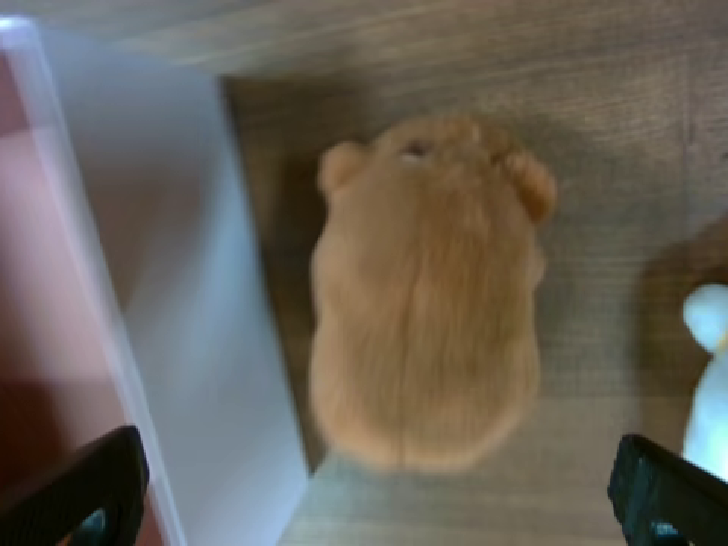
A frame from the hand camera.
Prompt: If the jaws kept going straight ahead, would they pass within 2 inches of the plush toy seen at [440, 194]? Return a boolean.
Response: True

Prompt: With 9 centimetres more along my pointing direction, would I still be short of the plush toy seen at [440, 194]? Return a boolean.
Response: False

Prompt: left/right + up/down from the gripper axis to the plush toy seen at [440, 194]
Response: Right 0.5 inches, then up 1.4 inches

